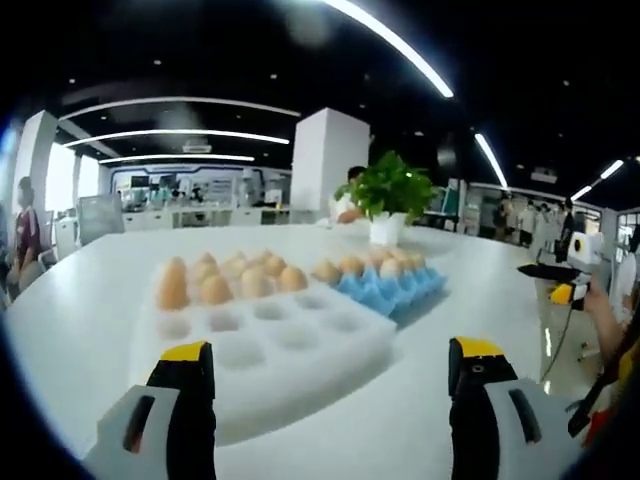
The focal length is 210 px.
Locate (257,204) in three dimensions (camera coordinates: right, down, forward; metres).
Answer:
(-1.074, -0.622, 3.126)

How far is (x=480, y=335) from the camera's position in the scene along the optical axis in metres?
0.211

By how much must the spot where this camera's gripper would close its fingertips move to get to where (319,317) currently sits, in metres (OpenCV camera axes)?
(-0.005, 0.025, 0.087)

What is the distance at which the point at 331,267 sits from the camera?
12.80 inches

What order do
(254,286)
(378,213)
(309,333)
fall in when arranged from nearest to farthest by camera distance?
(309,333) → (254,286) → (378,213)

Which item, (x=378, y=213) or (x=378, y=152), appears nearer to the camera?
(x=378, y=213)

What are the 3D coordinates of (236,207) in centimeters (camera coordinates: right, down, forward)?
(-119.8, -49.3, 260.7)

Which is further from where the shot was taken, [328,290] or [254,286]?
[328,290]

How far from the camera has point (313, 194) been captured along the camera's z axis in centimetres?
351.0

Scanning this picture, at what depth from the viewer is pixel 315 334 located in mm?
184

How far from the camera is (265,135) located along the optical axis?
4.548m

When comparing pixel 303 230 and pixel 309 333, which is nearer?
pixel 309 333

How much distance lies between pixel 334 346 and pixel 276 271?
16.3cm

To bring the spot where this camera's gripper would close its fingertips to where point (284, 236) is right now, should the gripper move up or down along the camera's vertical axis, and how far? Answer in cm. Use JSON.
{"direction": "up", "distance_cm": 8.3}

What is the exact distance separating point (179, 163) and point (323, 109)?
13.275 feet

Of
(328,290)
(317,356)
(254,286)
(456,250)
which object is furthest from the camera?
(456,250)

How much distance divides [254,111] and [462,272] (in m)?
4.291

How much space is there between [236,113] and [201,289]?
14.388 feet

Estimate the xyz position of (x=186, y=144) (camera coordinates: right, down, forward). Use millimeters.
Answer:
(-3695, -2637, 4228)

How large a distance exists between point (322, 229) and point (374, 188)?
432mm

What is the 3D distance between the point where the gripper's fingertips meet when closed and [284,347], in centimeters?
6.4

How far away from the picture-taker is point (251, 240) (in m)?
0.704

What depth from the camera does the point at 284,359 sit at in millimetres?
151

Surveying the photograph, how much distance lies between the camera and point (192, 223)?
3496 mm

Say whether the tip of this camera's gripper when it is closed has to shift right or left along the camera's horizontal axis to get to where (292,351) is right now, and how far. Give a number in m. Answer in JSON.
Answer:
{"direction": "left", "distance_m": 0.026}

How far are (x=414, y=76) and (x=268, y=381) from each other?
3408mm

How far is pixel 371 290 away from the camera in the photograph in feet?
0.903
